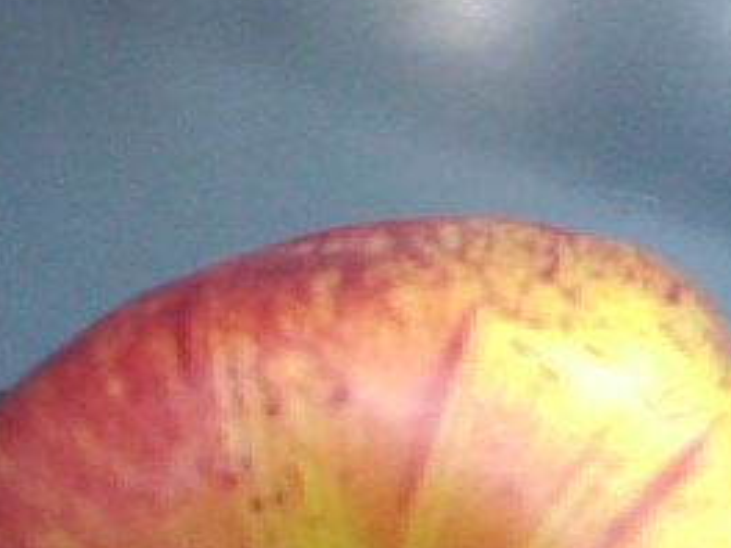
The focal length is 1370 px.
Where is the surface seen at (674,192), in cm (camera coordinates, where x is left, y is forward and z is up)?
(-47.1, 207.1, 12.4)

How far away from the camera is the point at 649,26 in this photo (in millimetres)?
2483

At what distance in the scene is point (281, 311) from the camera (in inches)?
3.69

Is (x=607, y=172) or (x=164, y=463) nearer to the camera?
(x=164, y=463)

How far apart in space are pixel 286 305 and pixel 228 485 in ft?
0.04

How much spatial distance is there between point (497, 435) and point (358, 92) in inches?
91.60

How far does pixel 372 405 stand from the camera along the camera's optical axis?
89 mm

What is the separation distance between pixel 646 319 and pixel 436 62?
239.2cm

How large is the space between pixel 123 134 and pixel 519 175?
69.3cm

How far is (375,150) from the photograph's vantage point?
2237mm

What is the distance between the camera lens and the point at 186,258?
2050 mm

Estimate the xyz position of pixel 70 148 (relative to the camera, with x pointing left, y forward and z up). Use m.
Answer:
(0.500, 2.331, 0.215)

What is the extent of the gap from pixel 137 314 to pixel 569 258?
0.03 meters

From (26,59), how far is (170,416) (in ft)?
8.58

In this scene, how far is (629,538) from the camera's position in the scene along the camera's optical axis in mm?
88

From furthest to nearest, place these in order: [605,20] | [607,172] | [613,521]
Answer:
[605,20], [607,172], [613,521]

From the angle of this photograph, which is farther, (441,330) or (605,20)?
(605,20)

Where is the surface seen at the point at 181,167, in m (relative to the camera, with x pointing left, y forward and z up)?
(0.303, 2.253, 0.176)

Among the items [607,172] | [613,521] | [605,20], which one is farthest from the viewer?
[605,20]

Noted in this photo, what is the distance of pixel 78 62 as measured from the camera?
8.416 feet

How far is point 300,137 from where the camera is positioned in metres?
2.30

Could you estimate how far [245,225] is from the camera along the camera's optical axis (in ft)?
6.89
